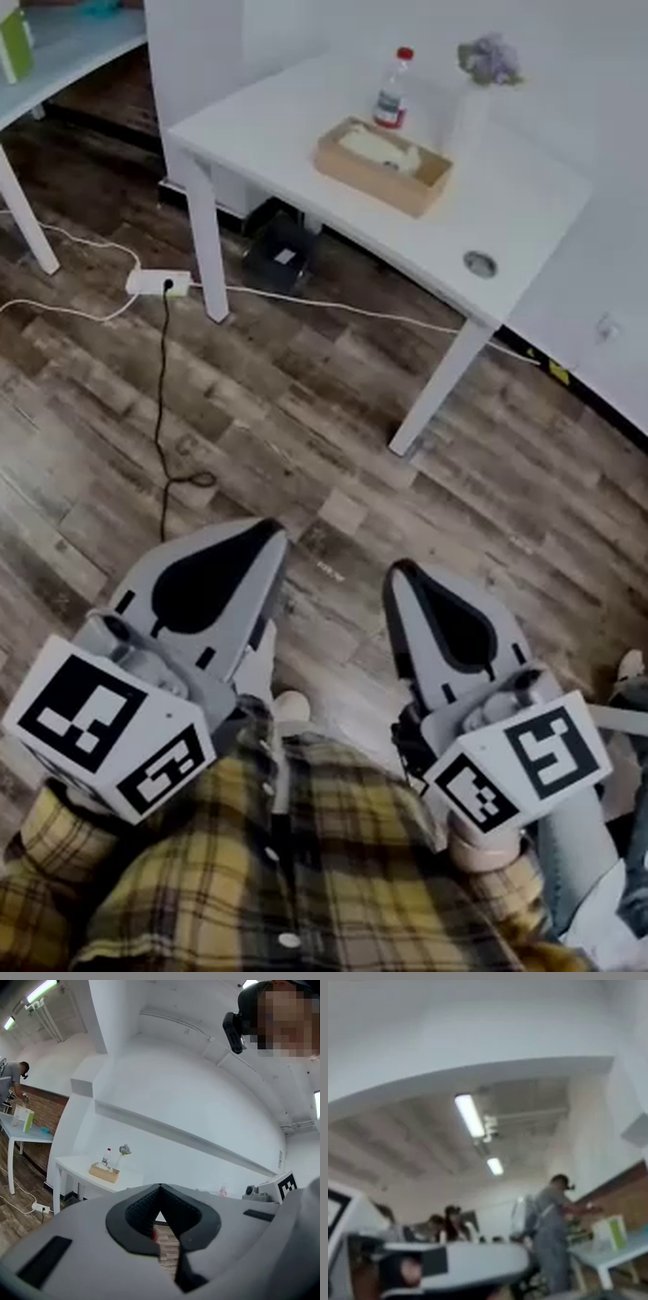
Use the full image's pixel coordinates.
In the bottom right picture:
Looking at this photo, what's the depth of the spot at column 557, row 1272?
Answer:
It's roughly 179.0 cm from the lens.
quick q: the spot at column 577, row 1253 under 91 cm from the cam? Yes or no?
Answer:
no
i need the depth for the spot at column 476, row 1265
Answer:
Somewhere near 14.4 cm.
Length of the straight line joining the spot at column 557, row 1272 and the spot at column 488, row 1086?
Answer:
Roughly 245.2 cm in a straight line.
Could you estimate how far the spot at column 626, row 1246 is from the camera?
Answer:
Somewhere near 142.9 cm.
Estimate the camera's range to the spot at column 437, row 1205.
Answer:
Somewhere near 718.4 cm.
